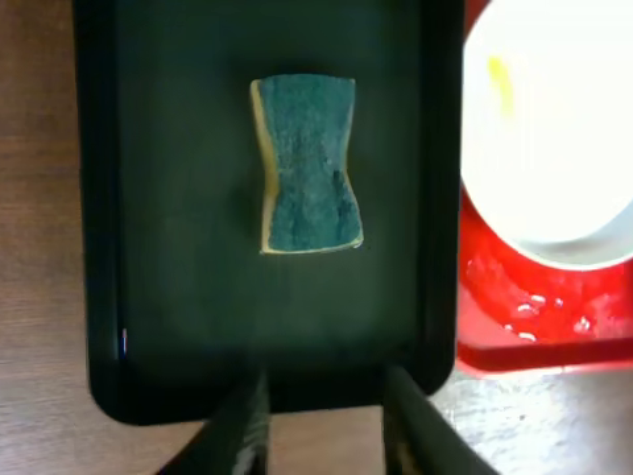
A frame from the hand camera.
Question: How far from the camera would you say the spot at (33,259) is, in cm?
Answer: 23.3 cm

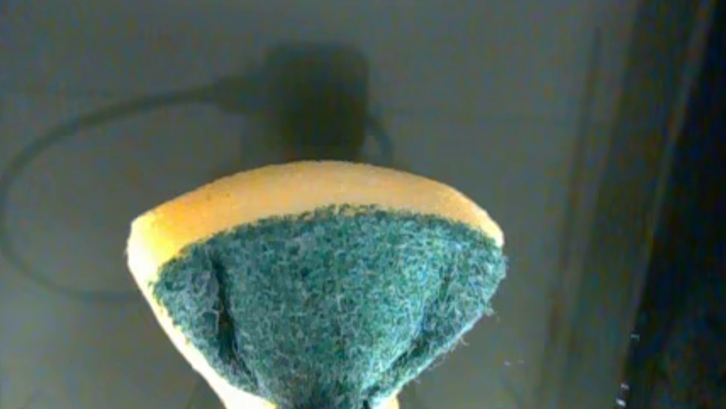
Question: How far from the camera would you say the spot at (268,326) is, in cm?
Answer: 7.7 cm

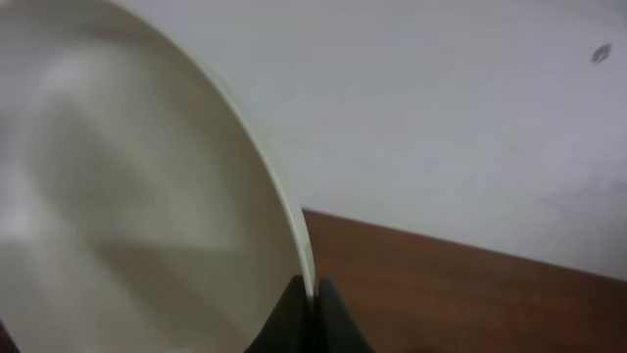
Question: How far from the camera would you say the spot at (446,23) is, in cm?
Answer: 33.1 cm

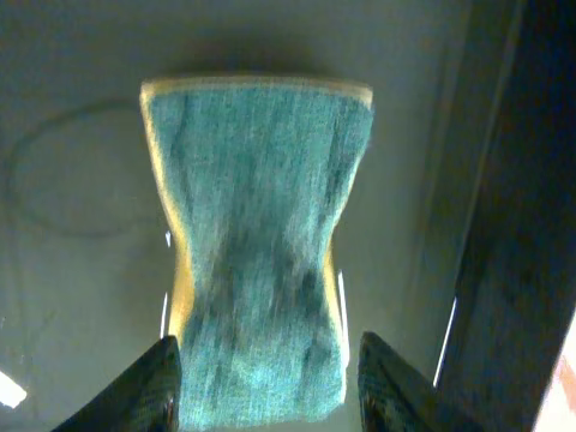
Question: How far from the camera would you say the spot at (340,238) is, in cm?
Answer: 12.5 cm

